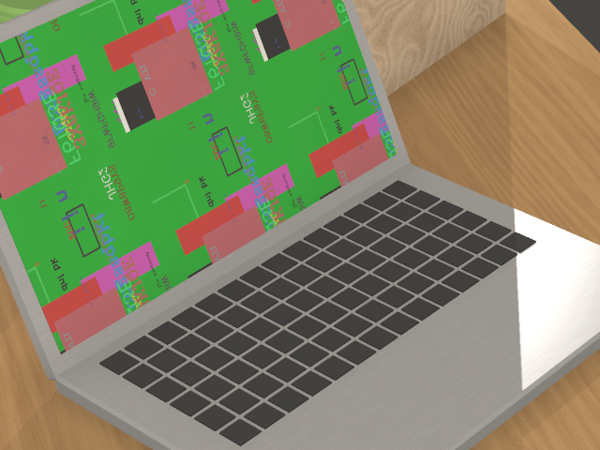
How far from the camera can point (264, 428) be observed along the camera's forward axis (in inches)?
39.53

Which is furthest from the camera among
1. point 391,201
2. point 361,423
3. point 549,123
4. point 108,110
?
point 549,123

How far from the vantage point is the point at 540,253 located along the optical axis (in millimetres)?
1143

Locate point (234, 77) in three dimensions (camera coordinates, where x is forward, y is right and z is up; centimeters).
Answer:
(114.4, -4.0, 9.0)

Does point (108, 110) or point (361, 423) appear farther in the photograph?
point (108, 110)

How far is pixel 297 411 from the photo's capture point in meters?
1.02

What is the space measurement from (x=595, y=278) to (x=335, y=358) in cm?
17.5

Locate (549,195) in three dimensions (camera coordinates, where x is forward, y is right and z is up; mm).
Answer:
(1223, 164, 19)

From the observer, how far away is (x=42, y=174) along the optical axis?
1.05 metres

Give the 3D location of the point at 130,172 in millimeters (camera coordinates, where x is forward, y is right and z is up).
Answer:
(1088, -99, 30)

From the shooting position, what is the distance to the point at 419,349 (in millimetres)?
1063

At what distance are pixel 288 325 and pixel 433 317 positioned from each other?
0.09m

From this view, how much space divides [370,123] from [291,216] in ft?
0.31

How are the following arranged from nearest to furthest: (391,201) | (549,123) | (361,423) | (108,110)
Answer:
(361,423), (108,110), (391,201), (549,123)

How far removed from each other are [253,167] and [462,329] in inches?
6.74

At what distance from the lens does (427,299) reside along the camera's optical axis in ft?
3.62

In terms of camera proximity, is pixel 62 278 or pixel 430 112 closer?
pixel 62 278

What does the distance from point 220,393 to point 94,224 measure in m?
0.12

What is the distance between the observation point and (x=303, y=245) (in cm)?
115.4

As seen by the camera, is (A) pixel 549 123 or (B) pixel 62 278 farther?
(A) pixel 549 123

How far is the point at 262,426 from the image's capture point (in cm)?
100.5

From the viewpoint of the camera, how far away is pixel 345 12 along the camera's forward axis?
1.21m

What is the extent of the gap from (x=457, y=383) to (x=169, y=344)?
16.7 centimetres
